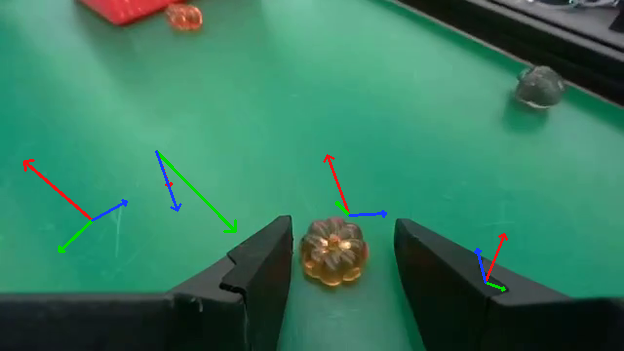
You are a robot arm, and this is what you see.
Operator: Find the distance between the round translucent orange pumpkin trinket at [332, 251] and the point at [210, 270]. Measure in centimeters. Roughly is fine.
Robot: 5 centimetres
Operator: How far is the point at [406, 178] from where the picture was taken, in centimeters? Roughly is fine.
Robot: 13 centimetres
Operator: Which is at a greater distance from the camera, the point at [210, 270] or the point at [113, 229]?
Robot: The point at [113, 229]
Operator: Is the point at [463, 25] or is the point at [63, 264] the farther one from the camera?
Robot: The point at [463, 25]
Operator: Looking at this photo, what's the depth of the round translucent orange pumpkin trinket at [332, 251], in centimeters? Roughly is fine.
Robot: 10 centimetres
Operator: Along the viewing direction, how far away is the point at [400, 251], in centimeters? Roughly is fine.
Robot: 10 centimetres
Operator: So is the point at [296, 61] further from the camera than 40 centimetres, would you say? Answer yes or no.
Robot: No
